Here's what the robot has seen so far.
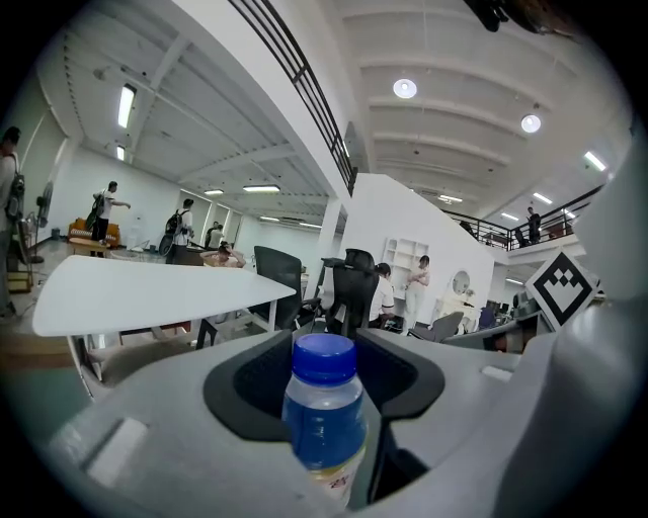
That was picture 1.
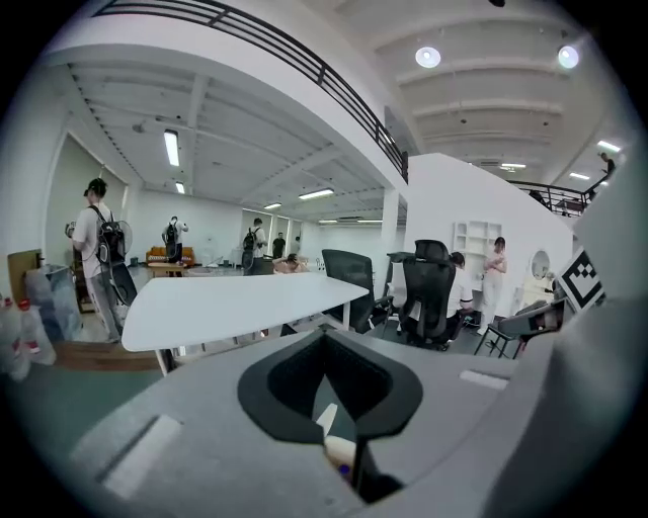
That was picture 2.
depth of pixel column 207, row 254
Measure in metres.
4.64 m.
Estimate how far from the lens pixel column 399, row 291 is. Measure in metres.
2.07 m.
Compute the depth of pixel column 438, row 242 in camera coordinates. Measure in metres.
1.00 m.
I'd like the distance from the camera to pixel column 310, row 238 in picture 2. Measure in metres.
5.78 m.
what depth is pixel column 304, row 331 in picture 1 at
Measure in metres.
1.90 m.
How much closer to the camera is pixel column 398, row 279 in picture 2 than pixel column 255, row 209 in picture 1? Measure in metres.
3.31 m.
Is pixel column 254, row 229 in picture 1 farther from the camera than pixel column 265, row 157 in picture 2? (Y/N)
Y.
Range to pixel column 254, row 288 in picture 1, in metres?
0.82 m.
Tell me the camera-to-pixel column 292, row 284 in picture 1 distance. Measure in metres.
1.05 m.
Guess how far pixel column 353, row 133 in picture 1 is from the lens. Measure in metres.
4.17 m.
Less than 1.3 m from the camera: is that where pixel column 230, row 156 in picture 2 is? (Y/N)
N.
